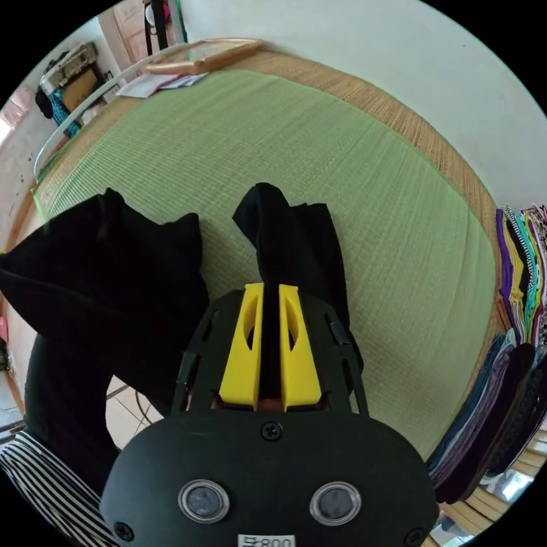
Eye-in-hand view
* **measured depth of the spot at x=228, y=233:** 32.6cm
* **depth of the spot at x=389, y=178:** 37.3cm
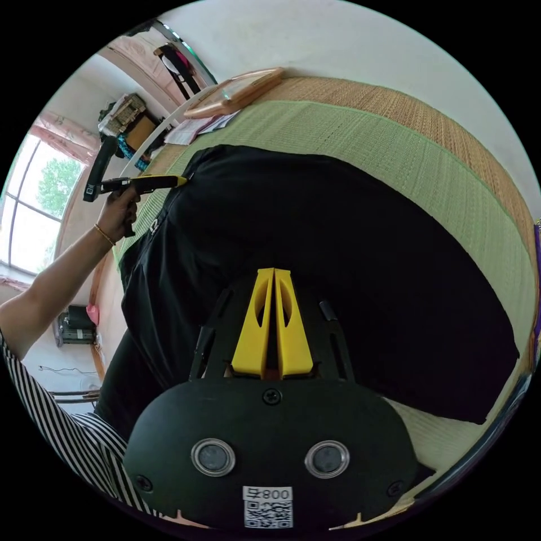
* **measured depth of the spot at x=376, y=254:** 21.1cm
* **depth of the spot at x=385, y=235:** 20.9cm
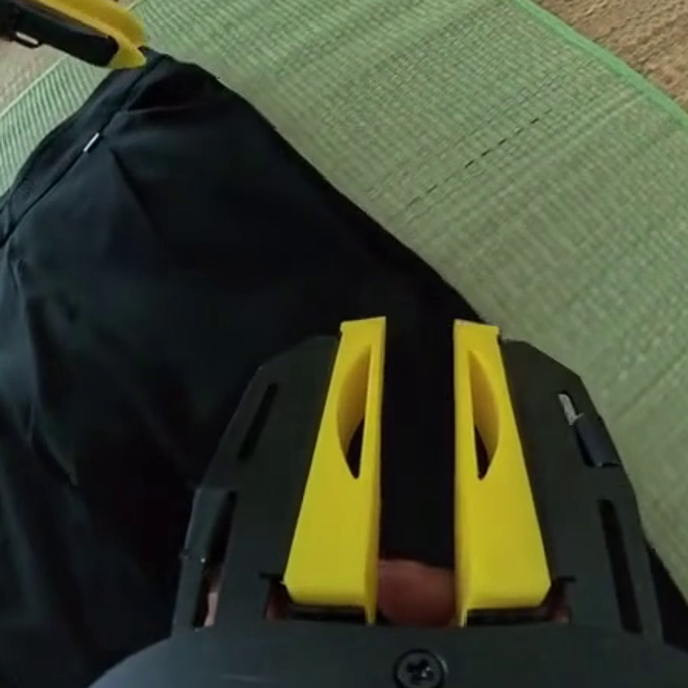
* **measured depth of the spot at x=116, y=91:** 40.1cm
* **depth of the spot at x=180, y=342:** 31.2cm
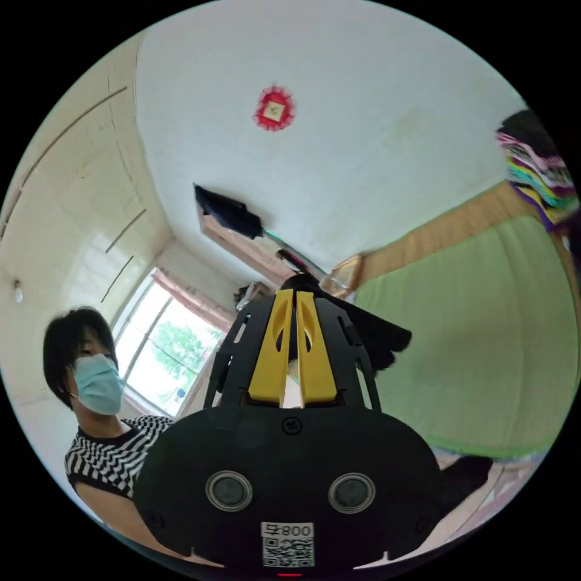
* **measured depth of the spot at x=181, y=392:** 353.5cm
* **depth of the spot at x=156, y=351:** 349.1cm
